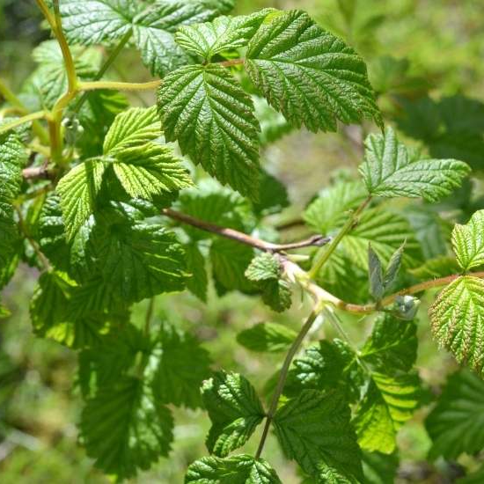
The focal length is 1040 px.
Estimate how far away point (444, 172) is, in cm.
47.6
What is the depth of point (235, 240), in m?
0.516
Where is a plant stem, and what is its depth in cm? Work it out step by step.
Pixel: (283, 377)
Opposite edges: (255, 458), (317, 303)
Apparent size = √((317 - 255)² + (458 - 303)²) = 167 px
Real size ≈ 7.4 cm
Distance from the camera = focal length × real size / apparent size = 1040 × 7.4 / 167 = 46.1 cm
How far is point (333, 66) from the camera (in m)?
0.435
